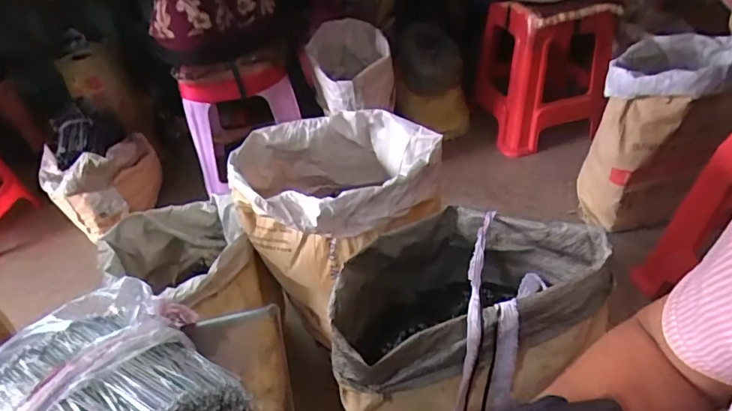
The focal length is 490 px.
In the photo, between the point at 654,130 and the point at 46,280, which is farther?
the point at 46,280

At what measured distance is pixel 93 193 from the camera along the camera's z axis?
1.633 metres

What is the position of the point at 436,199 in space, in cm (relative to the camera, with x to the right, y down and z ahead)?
(13.2, -1.2, 92.6)

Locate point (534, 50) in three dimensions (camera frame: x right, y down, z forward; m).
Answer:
(0.804, -0.740, 2.351)

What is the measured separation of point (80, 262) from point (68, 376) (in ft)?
4.616

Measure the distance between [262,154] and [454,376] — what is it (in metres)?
0.599

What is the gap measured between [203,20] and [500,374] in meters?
1.254

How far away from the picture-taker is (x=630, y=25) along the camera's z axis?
97.59 inches

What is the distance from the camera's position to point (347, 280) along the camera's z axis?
72.2 centimetres

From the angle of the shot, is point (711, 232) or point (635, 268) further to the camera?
point (635, 268)

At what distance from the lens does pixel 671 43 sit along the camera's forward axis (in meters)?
1.659

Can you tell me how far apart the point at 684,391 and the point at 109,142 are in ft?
5.592

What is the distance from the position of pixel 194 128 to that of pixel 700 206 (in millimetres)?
1465

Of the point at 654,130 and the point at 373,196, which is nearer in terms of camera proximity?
the point at 373,196

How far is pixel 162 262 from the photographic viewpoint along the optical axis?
1101mm

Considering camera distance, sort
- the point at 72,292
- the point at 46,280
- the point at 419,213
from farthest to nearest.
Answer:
the point at 46,280, the point at 72,292, the point at 419,213

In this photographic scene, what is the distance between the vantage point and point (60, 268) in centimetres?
167.6

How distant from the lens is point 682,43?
5.441 ft

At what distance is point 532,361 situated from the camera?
64.6 centimetres

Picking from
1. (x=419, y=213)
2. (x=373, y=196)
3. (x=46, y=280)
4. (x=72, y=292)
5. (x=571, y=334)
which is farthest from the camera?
(x=46, y=280)

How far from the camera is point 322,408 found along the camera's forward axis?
125.4 centimetres

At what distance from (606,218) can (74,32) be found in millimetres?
2081

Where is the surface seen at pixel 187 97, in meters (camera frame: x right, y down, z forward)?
(-0.575, -0.350, 1.589)
